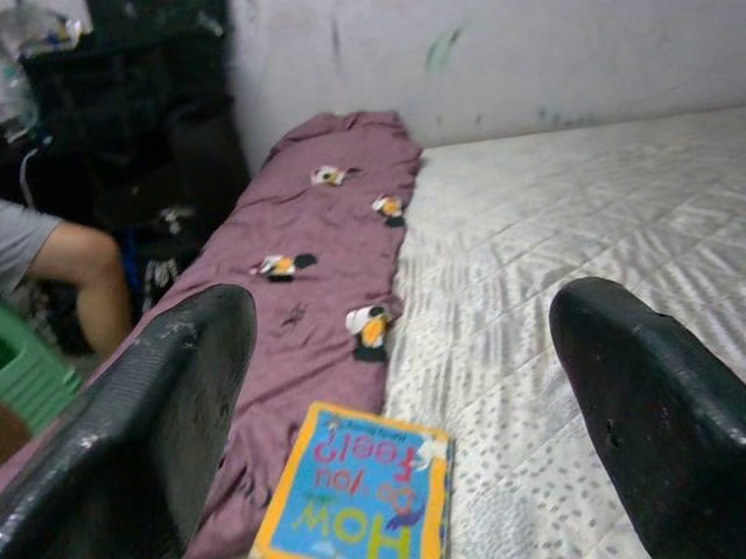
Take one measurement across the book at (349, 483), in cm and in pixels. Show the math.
Actual size ≈ 16.6 cm
Edges: (280, 481), (449, 487)
Size in the image = √((449 − 280)² + (487 − 481)²) = 169 px
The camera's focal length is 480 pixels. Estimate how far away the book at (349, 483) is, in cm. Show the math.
Depth = focal length × actual size ÷ size in the image = 480 × 16.6 ÷ 169 = 47.1 cm
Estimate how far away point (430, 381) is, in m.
0.61
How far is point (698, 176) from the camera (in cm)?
96.2
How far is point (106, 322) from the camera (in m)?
1.11
